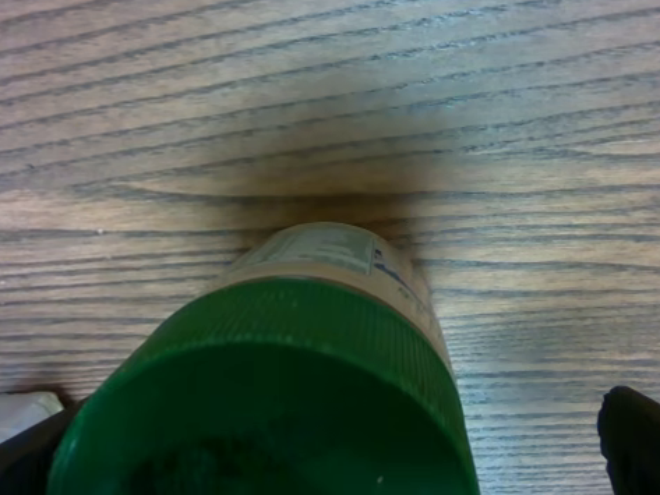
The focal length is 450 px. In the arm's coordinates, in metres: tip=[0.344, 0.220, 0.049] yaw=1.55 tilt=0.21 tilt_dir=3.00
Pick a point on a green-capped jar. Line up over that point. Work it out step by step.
Green-capped jar: pixel (276, 398)
Going straight down, the gripper lands at: (379, 311)
Offset right in the image ≈ -0.015 m
Offset up in the image ≈ 0.020 m (measured parallel to the ground, though from here the point appears below the landing spot)
Image right, in the arm's axes = (cos(yaw), sin(yaw)) = (cos(1.55), sin(1.55)) = (0.021, 1.000)
Image up, in the arm's axes = (-sin(yaw), cos(yaw)) = (-1.000, 0.021)
Move = offset right * image right + offset up * image up = -0.015 * (0.021, 1.000) + 0.020 * (-1.000, 0.021) = (-0.020, -0.015) m
Goal = tip + move = (0.344, 0.220) + (-0.020, -0.015) = (0.324, 0.205) m
Distance to move = sqrt((-0.020)^2 + (-0.015)^2) = 0.025 m
Lined up before the move (within 0.02 m)? 0.025 >= 0.02, so no
